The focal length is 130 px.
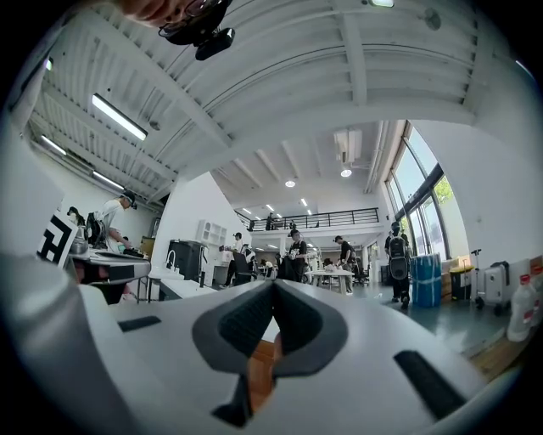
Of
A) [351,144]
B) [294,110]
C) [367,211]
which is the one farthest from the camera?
[367,211]

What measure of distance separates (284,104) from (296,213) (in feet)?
21.29

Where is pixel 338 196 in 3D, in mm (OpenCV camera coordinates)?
(3616, -1179, 6728)

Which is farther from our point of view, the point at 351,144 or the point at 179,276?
the point at 351,144

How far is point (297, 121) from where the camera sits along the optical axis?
142.9cm

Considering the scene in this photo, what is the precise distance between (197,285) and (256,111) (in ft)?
7.79

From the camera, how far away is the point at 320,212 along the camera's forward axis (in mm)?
7047

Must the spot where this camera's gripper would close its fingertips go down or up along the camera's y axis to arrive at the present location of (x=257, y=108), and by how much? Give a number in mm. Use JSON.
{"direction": "up", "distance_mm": 1519}

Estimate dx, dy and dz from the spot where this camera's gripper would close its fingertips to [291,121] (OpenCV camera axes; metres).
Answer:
(0.240, -1.327, 1.359)

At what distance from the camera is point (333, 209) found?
6.81 m

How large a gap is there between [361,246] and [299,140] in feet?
22.84

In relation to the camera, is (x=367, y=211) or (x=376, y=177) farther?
(x=367, y=211)

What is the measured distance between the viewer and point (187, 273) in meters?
1.99

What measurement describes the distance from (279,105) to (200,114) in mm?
1087

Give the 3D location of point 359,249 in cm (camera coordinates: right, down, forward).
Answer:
(527.4, 196.2, 694.3)

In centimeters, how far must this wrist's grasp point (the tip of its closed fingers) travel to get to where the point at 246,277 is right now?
220.7

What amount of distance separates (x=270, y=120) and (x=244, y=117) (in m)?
0.37

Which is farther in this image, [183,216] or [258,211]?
[258,211]

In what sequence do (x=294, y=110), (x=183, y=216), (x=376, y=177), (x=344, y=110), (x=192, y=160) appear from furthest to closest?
(x=376, y=177) → (x=183, y=216) → (x=192, y=160) → (x=294, y=110) → (x=344, y=110)

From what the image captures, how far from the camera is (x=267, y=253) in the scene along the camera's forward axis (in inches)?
306.96

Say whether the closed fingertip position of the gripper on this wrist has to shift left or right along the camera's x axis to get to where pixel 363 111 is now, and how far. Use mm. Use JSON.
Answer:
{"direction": "right", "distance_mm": 1055}

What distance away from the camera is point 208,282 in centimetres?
319.2

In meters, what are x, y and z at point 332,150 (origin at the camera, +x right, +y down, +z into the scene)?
(2.647, -3.037, 5.146)

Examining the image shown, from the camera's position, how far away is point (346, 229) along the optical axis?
20.602 ft

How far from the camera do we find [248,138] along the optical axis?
175.4 cm

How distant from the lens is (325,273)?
1.46m

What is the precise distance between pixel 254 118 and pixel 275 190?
645.1 centimetres
